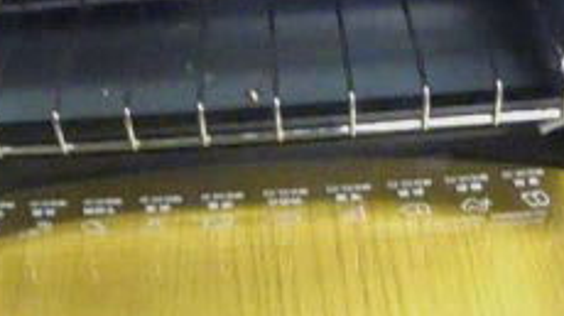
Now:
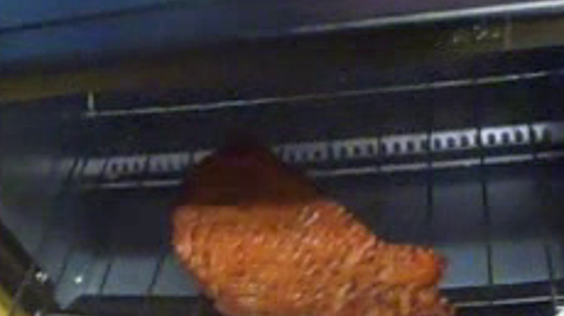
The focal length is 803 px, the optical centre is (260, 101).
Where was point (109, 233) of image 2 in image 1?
out of view
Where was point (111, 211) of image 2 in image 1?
out of view
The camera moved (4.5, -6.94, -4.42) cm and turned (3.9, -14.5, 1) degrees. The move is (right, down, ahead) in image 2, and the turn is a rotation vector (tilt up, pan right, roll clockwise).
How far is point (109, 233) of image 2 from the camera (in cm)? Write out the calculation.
Match in image 1: out of view, so can't triangulate
Depth by eye ≈ 37.0 cm
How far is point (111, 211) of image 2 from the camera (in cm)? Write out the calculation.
Match in image 1: out of view, so can't triangulate
Depth by eye ≈ 37.9 cm
